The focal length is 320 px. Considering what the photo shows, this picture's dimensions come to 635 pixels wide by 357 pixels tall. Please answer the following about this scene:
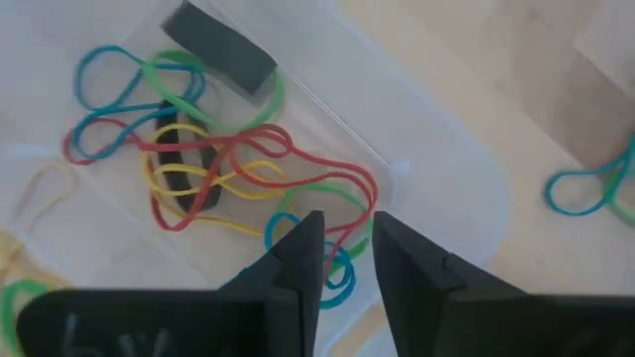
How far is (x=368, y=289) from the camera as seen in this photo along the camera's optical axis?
7.26 inches

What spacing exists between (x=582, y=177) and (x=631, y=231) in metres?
0.044

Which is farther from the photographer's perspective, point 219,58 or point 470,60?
point 470,60

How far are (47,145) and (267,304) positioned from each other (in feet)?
0.667

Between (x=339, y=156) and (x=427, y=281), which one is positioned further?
(x=339, y=156)

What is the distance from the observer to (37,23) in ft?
0.574

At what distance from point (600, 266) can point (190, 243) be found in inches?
9.40

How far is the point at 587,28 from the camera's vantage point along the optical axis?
184 millimetres

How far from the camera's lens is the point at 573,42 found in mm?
184

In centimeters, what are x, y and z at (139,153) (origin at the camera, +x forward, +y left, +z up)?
(17.8, 9.8, 1.3)

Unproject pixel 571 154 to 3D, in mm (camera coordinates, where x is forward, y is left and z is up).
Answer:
(186, -149, 13)

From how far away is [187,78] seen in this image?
0.176 m

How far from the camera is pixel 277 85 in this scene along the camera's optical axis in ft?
0.587

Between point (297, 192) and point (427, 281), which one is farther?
point (297, 192)

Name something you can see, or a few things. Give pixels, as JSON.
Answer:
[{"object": "clear bin", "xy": [436, 170]}]

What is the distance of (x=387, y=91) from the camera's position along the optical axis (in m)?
0.182

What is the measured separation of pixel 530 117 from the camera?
0.184 meters

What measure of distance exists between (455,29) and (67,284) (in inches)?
10.34
